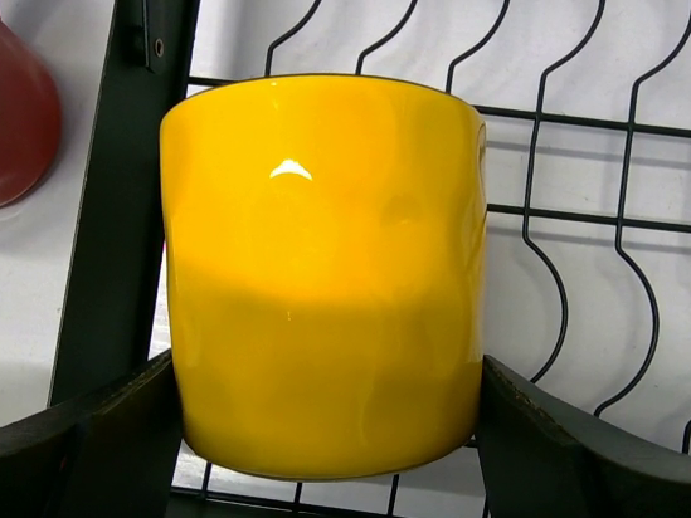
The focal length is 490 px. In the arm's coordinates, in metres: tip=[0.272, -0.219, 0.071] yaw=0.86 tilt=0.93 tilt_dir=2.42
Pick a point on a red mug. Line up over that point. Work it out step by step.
Red mug: at (5, 101)
Where the gripper would land: (332, 363)
Gap right in the image ≈ -0.123 m
Gap up in the image ≈ 0.092 m
Image right, in the arm's axes = (cos(yaw), sin(yaw)) = (cos(0.86), sin(0.86)) = (0.652, 0.758)
Image up, in the arm's axes = (-sin(yaw), cos(yaw)) = (-0.758, 0.652)
Move = gap right * image right + gap up * image up = -0.123 * (0.652, 0.758) + 0.092 * (-0.758, 0.652) = (-0.150, -0.033) m
Goal = tip + move = (0.272, -0.219) + (-0.150, -0.033) = (0.122, -0.252) m
Distance to move = sqrt((-0.150)^2 + (-0.033)^2) = 0.154 m
Lined up before moving (within 0.02 m)? 0.154 >= 0.02, so no
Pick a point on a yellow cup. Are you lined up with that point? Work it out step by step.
Yellow cup: at (324, 204)
Where the gripper would land: (332, 363)
Gap right in the image ≈ -0.001 m
Gap up in the image ≈ 0.035 m
Image right, in the arm's axes = (cos(yaw), sin(yaw)) = (cos(0.86), sin(0.86)) = (0.652, 0.758)
Image up, in the arm's axes = (-sin(yaw), cos(yaw)) = (-0.758, 0.652)
Move = gap right * image right + gap up * image up = -0.001 * (0.652, 0.758) + 0.035 * (-0.758, 0.652) = (-0.027, 0.022) m
Goal = tip + move = (0.272, -0.219) + (-0.027, 0.022) = (0.245, -0.197) m
Distance to move = sqrt((-0.027)^2 + 0.022^2) = 0.035 m
Lined up (within 0.02 m)? 0.035 >= 0.02, so no
